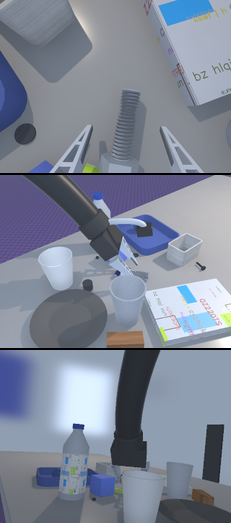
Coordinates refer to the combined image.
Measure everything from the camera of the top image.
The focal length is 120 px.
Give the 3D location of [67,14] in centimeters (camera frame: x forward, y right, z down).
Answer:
(14.5, -5.4, -8.1)

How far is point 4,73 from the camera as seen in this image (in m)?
0.129

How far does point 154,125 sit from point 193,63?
0.251 feet

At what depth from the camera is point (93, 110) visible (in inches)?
5.41

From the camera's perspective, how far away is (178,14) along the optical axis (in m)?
0.134

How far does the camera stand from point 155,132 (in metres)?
0.131

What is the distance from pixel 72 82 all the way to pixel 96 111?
4.2 cm

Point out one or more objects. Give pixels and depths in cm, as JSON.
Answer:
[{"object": "bin", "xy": [26, 7], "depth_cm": 11.1}, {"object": "bolt", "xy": [120, 156], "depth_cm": 10.7}, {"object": "book", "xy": [212, 30], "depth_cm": 13.0}, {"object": "coin", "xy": [25, 133], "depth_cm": 13.3}]

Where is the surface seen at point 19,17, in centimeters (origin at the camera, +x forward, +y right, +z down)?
(11.3, -8.2, -5.9)

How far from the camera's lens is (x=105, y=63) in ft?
0.484

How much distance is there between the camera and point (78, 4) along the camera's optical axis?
16.4cm

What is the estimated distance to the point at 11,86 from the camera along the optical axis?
126 mm

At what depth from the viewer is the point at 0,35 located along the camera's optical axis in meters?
0.157

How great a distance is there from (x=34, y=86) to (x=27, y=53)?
4.2 centimetres
